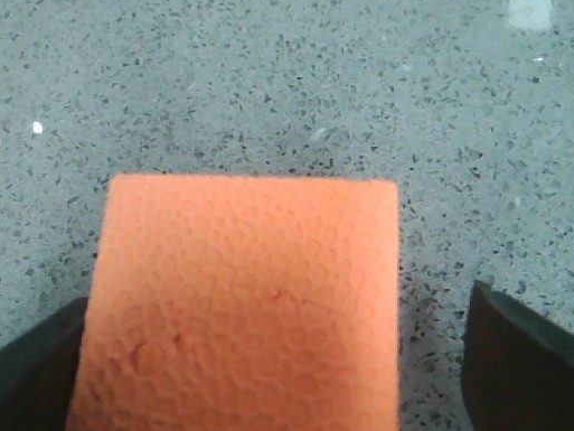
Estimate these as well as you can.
Q1. How much distance separates the camera from point column 419, row 355 (cm)? Reply in plain English.
A1. Around 16 centimetres.

Q2. Compute the depth of point column 336, row 190 in camera coordinates. Give it in cm. Reply in plain English.
A2. Roughly 11 centimetres from the viewpoint.

Q3. Along the camera's optical axis, how much farther is point column 556, row 215 than point column 234, row 277 (cm)? Reply in plain English.
A3. The gap is 6 centimetres.

Q4. how about point column 353, row 233, is it farther than 20 centimetres from the camera
(Y/N)
A4. N.

Q5. Tell me the distance from the viewpoint to point column 341, row 234. Give it in cm. Reply in plain English.
A5. Around 11 centimetres.

Q6. Estimate how far point column 556, row 215 lies from point column 234, row 277 in the physical scene. Give it in cm. Reply in plain English.
A6. ~11 centimetres

